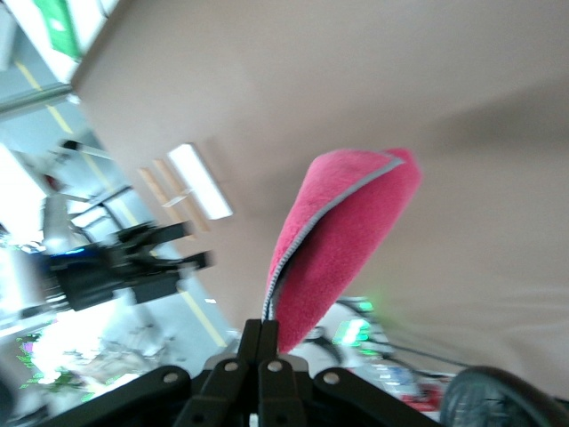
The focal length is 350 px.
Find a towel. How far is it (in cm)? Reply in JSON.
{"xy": [347, 241], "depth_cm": 20.3}
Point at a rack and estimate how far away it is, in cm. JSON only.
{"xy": [191, 181], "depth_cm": 106.3}
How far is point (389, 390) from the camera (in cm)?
98.5
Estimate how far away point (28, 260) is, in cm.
33.5
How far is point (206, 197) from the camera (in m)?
1.062
